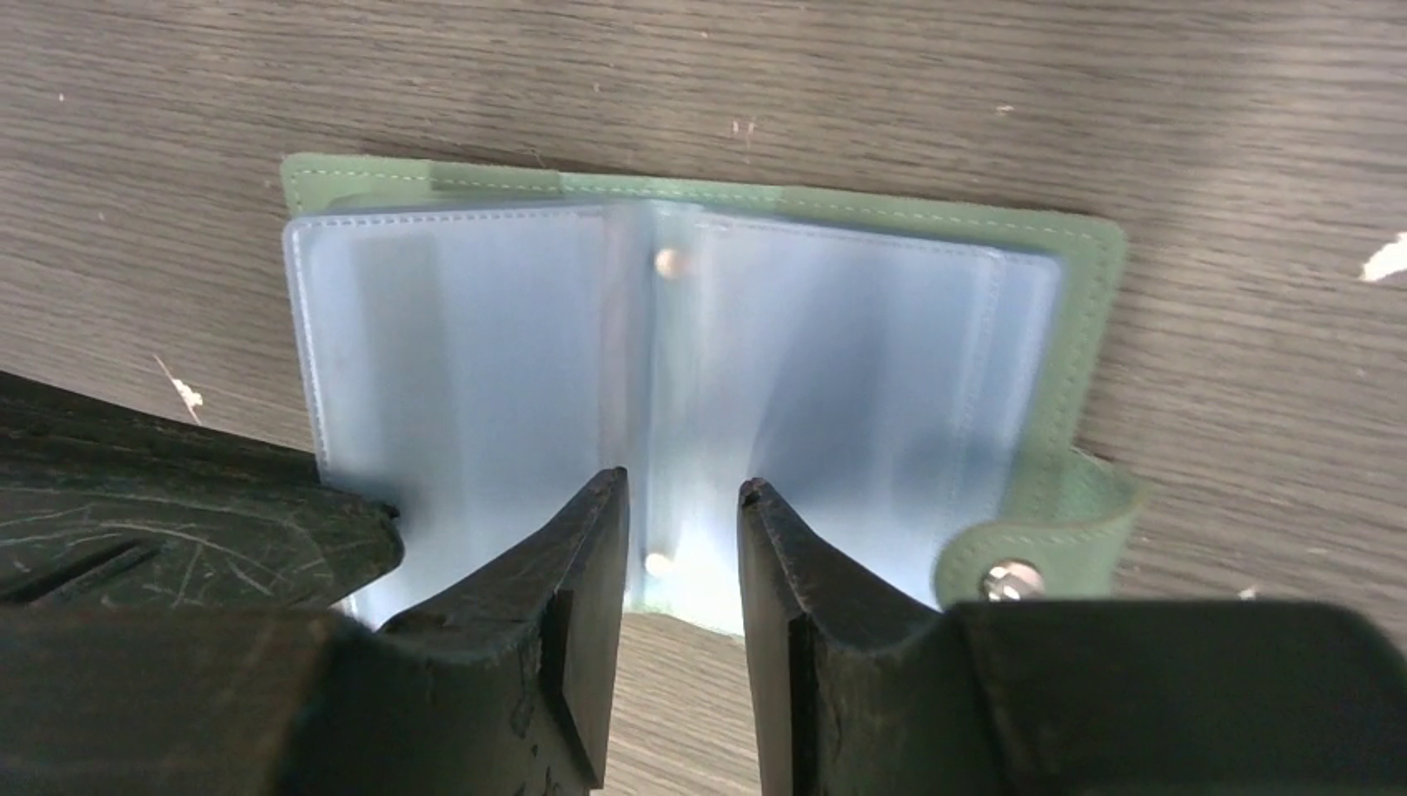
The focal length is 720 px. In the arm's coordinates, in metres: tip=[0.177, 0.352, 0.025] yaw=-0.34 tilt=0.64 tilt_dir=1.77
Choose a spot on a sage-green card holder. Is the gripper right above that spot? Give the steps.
Sage-green card holder: at (705, 335)
Where the gripper would land: (692, 480)
Gap right in the image ≈ 0.003 m
Gap up in the image ≈ 0.033 m
Image right, in the arm's axes = (cos(yaw), sin(yaw)) = (cos(-0.34), sin(-0.34)) = (0.943, -0.333)
Image up, in the arm's axes = (-sin(yaw), cos(yaw)) = (0.333, 0.943)
Move = gap right · image right + gap up · image up = 0.003 · (0.943, -0.333) + 0.033 · (0.333, 0.943) = (0.014, 0.030) m
Goal = tip + move = (0.177, 0.352) + (0.014, 0.030) = (0.191, 0.382) m
Length of the move = √(0.014² + 0.030²) = 0.033 m
Lined up (within 0.02 m)? 0.033 ≥ 0.02, so no
